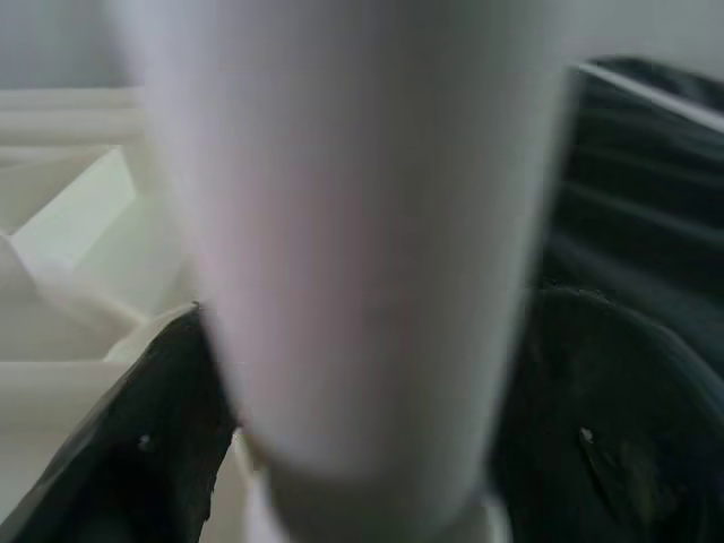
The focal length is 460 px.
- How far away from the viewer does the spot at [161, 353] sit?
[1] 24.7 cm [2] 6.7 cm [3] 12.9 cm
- [2] 6.7 cm
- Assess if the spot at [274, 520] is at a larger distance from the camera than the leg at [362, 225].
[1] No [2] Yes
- [2] Yes
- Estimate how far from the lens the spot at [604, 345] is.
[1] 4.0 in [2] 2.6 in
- [2] 2.6 in
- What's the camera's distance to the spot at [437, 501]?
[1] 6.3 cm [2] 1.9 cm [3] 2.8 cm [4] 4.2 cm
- [1] 6.3 cm
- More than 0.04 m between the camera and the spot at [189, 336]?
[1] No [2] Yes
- [2] Yes
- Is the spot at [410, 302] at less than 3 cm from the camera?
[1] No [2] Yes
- [1] No
